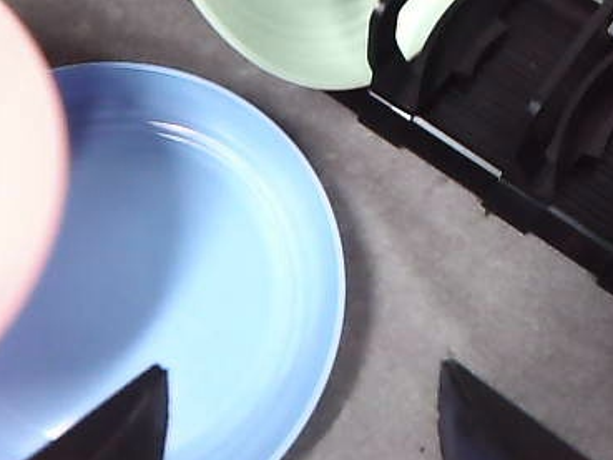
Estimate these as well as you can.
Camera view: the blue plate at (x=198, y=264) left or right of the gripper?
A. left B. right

A

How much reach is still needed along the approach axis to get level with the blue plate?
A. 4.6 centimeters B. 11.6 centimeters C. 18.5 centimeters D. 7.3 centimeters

C

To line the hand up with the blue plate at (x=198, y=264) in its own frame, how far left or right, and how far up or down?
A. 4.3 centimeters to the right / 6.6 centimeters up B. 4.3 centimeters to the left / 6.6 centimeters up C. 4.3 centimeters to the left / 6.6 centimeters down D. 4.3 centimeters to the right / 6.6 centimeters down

C

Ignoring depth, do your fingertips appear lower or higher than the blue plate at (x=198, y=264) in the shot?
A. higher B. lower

B

